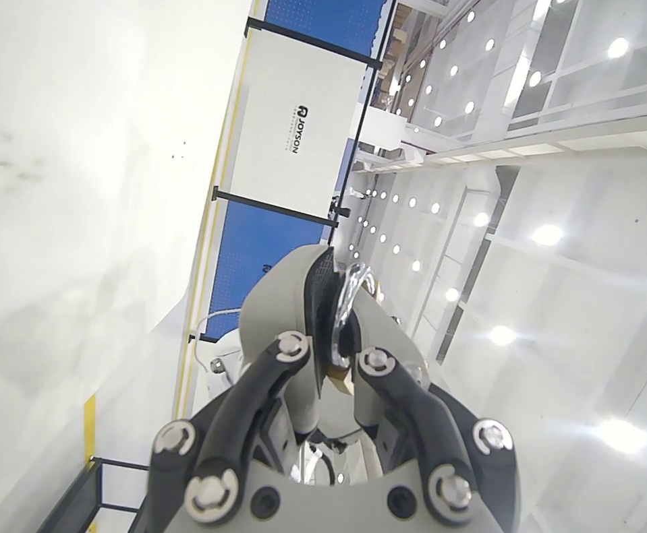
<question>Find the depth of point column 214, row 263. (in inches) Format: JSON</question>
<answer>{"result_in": 130.1}</answer>
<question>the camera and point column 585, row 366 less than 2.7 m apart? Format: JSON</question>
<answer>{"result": false}</answer>
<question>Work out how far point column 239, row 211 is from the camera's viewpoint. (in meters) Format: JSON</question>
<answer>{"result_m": 3.138}</answer>
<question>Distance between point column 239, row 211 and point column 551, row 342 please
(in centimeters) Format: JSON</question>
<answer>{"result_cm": 705.5}</answer>
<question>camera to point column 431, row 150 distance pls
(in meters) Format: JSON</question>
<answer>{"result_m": 10.227}</answer>
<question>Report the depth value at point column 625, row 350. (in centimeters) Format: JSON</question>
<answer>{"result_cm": 508.3}</answer>
